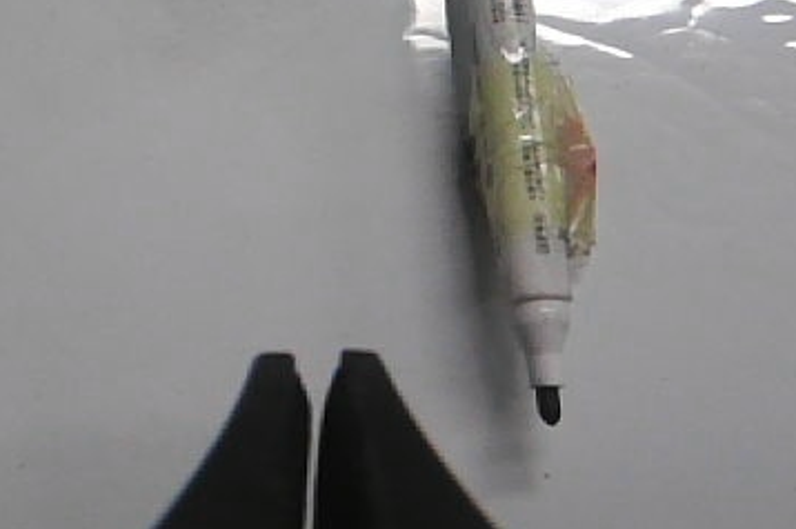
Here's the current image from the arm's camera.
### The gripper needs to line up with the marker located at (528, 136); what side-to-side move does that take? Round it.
right by 5 cm

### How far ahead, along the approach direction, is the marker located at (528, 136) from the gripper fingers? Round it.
about 13 cm

